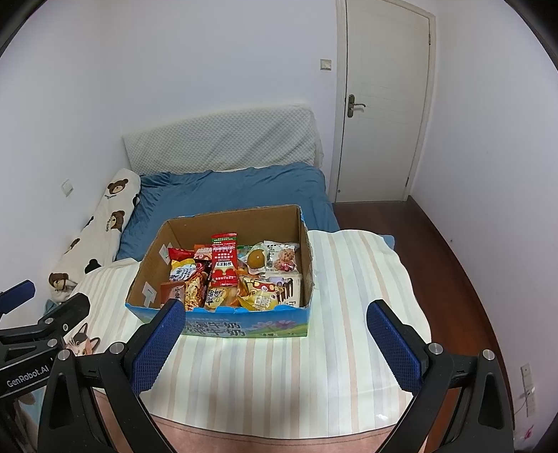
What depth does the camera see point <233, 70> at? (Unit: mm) 1151 mm
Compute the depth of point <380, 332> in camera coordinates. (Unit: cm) 8.8 cm
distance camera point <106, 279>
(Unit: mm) 428 mm
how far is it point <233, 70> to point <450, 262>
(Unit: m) 2.145 m
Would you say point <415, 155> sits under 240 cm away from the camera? yes
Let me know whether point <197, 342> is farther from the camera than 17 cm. yes
